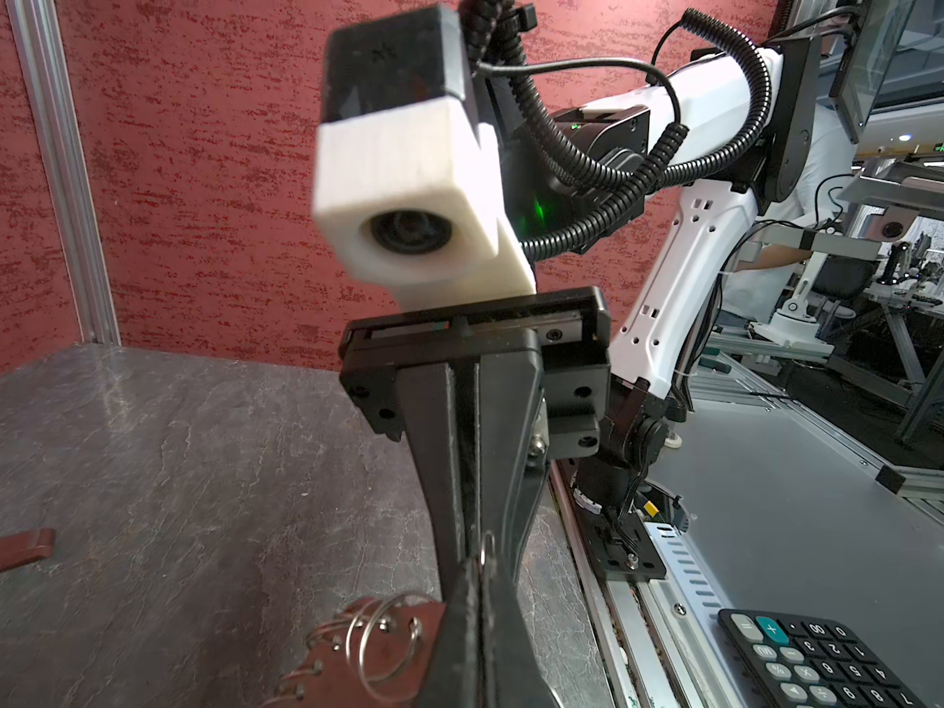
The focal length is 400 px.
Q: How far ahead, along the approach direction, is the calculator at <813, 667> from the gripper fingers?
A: 104 millimetres.
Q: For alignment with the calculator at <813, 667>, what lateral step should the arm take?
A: 254 millimetres right.
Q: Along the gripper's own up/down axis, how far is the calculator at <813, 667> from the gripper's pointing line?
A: 246 millimetres down.
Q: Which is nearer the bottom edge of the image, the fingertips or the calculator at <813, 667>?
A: The calculator at <813, 667>.
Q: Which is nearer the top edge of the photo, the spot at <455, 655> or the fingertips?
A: The fingertips.
